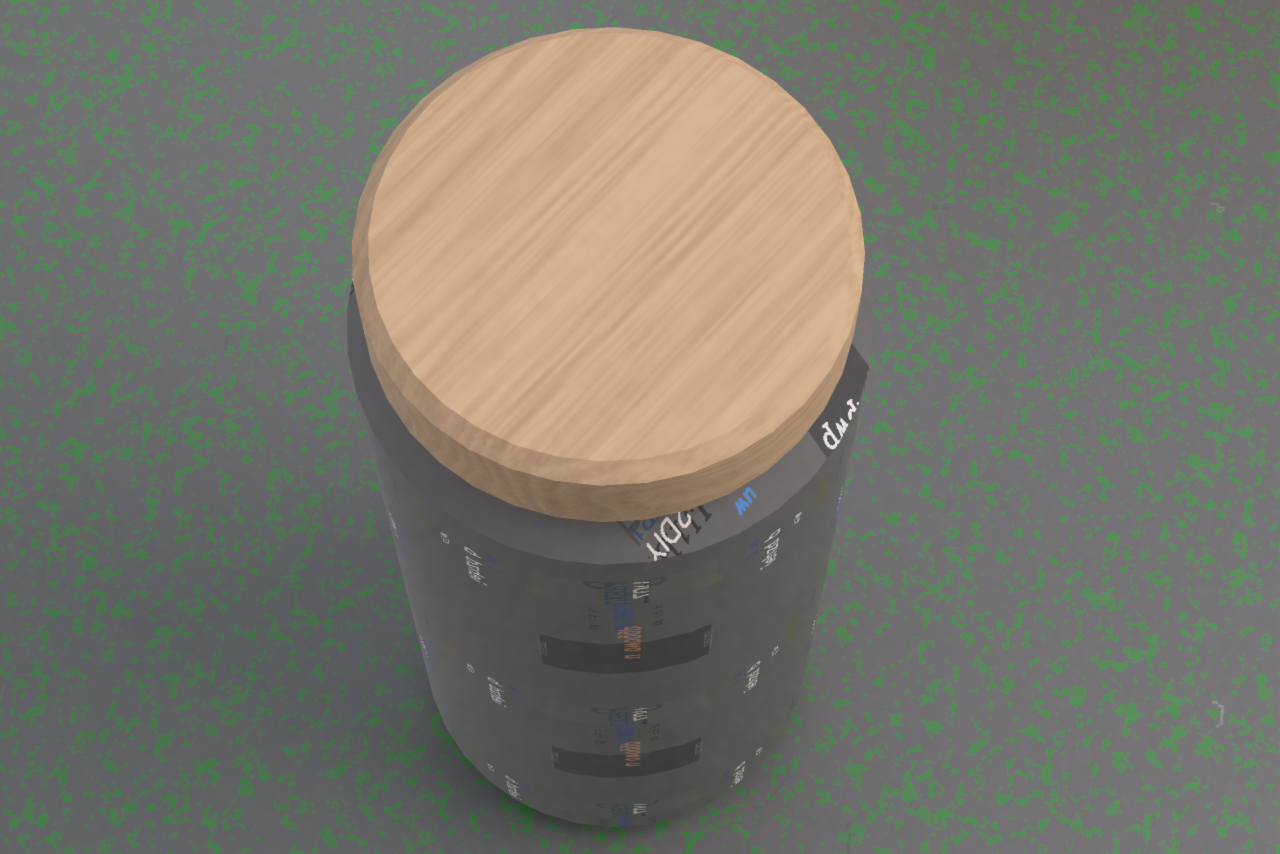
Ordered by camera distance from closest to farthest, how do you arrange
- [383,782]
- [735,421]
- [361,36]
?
1. [735,421]
2. [383,782]
3. [361,36]

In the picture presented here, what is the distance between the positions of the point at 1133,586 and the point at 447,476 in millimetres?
171

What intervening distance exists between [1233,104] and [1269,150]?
11mm

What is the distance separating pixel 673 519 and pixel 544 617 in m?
0.030

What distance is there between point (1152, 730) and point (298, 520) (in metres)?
0.146

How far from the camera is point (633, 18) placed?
1.516 ft

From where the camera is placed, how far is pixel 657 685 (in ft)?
1.079

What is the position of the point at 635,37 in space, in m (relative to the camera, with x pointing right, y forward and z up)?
(-0.001, 0.288, 0.045)

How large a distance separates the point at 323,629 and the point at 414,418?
14.6 cm

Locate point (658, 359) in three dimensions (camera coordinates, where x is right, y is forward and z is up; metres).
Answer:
(0.002, 0.272, 0.007)

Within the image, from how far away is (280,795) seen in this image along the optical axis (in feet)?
1.327

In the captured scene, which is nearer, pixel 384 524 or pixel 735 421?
pixel 735 421

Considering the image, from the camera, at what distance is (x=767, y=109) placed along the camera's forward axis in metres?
0.285

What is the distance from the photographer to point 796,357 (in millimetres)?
272

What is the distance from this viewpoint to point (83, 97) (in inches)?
17.92

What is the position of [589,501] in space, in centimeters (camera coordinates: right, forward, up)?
(-0.6, 27.3, -0.8)

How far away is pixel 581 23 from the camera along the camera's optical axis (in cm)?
46.1

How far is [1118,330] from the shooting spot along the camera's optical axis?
1.434 feet

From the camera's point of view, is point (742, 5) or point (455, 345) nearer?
point (455, 345)

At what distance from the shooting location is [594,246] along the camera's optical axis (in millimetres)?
278

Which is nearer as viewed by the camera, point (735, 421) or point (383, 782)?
point (735, 421)

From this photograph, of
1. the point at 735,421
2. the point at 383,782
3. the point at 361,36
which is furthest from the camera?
the point at 361,36

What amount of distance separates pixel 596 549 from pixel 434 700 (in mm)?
134
